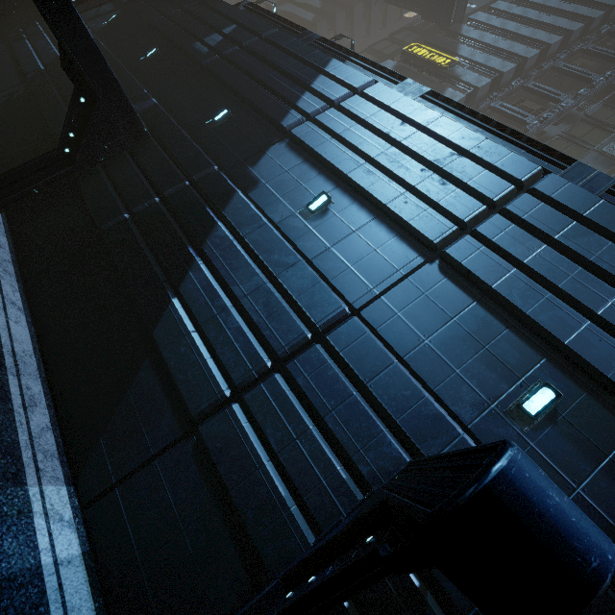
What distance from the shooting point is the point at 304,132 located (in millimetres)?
9125

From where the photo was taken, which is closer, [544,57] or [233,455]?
[233,455]

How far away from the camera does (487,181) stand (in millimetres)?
7352

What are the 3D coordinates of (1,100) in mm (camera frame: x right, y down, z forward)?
(-12986, -8786, 13047)

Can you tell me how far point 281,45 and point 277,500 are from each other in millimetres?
14980

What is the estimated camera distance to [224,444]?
524 cm

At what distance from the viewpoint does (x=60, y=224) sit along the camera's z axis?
8.79 m

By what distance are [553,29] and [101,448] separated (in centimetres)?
4491

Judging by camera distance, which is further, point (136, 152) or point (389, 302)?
point (136, 152)

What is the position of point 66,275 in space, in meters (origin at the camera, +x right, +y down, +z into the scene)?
(-6.12, -0.82, 7.82)

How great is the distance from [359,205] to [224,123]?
5930 millimetres

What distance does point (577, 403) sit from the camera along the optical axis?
16.7ft

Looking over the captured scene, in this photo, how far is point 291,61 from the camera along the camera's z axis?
1123cm

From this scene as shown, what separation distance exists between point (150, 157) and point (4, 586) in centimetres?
991

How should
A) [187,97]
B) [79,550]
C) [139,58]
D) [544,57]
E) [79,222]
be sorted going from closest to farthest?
[79,550]
[79,222]
[187,97]
[139,58]
[544,57]

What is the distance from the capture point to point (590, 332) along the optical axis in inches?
212

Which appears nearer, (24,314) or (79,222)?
(24,314)

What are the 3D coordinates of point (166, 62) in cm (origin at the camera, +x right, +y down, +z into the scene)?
(-589, -1023, 1286)

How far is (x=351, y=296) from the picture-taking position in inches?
258

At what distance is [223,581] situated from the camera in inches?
179

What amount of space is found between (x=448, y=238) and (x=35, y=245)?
35.3ft

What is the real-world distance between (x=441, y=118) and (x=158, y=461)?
1078cm

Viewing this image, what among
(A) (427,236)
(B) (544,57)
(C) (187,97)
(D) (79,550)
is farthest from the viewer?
(B) (544,57)
